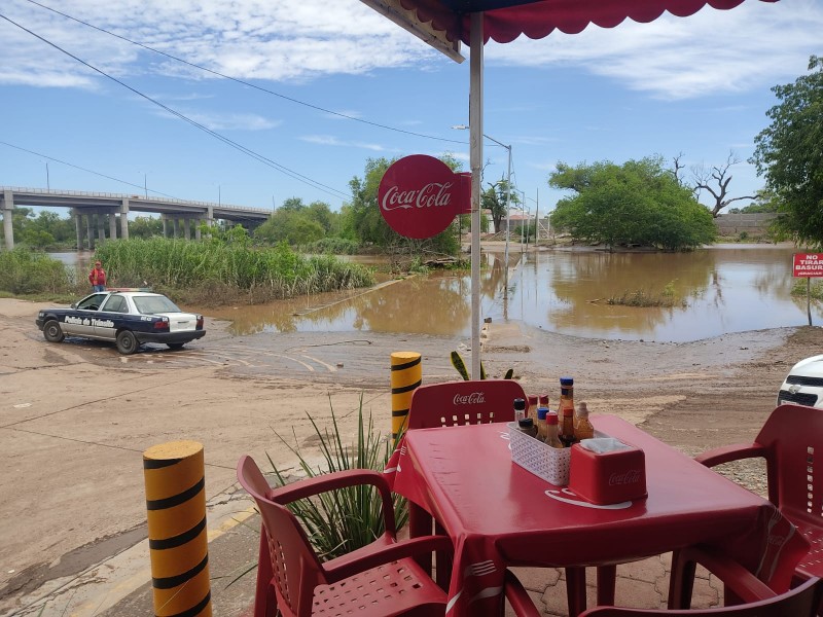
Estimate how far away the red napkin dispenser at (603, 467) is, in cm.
205.5
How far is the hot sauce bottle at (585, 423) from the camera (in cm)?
237.9
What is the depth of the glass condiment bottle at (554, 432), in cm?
231.8
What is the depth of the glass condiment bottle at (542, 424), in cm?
235.5
